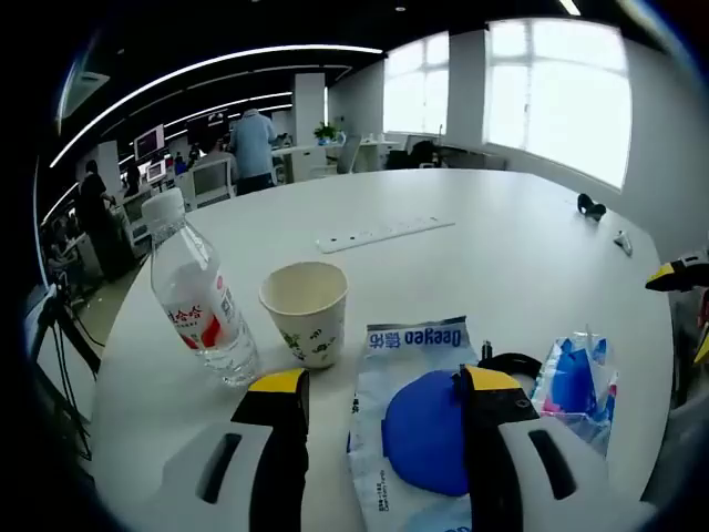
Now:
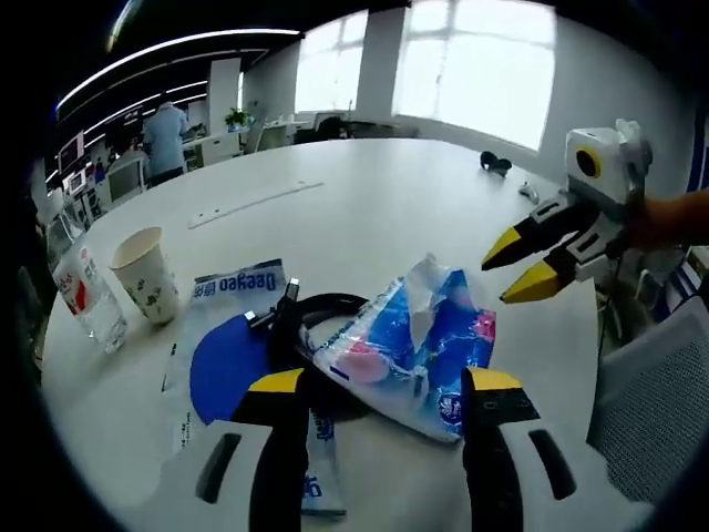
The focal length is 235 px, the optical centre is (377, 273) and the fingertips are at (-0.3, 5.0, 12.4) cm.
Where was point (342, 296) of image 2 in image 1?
[516, 356]
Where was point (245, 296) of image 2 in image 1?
[431, 351]
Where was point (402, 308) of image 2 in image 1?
[569, 370]
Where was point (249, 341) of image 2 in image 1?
[450, 402]
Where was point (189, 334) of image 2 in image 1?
[372, 388]
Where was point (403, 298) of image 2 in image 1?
[566, 362]
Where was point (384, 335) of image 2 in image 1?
[560, 394]
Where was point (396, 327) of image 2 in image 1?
[569, 388]
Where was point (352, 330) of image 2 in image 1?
[539, 392]
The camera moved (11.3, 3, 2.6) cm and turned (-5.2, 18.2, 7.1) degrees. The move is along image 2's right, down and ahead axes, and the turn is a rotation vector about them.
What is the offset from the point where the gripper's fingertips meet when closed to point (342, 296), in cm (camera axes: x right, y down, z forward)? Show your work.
Match in image 1: (516, 356)
Lens distortion: too large to triangulate
Depth by eye ≈ 20.9 cm
Right of the camera = (x - centre x) * depth / focal length = (342 - 377) * 20.9 / 235 = -3.1 cm
Down from the camera = (y - centre y) * depth / focal length = (296 - 273) * 20.9 / 235 = 2.0 cm
From the fingertips = (right, down, depth) - fingertips = (-3.1, 2.0, 20.9) - (-0.3, 5.0, 12.4) = (-2.8, -3.0, 8.5) cm
Is that point where the fingertips would close? no
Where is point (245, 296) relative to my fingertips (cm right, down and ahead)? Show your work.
Match in image 1: (431, 351)
Lens distortion: too large to triangulate
Depth by eye ≈ 19.2 cm
Right of the camera ≈ -12.3 cm
Down from the camera ≈ 2.2 cm
From the fingertips = (right, down, depth) - fingertips = (-12.3, 2.2, 19.2) - (-0.3, 5.0, 12.4) = (-12.0, -2.8, 6.8) cm
Is that point where the fingertips would close? no
